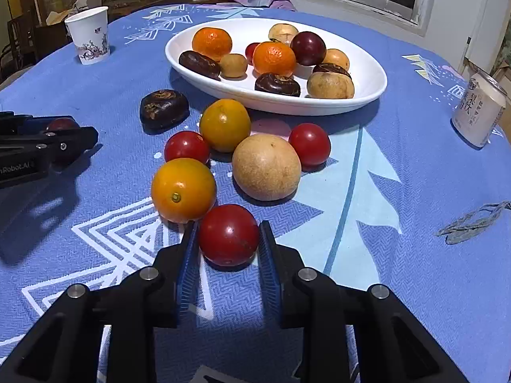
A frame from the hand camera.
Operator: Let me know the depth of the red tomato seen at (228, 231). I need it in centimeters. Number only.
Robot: 11.4
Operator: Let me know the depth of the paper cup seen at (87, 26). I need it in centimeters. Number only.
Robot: 27.5
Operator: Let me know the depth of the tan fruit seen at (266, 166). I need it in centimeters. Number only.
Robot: 14.1
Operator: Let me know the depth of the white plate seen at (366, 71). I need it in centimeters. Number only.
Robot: 25.3
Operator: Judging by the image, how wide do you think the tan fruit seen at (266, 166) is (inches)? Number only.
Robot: 1.7
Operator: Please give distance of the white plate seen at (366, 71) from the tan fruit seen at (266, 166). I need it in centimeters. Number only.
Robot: 21.9
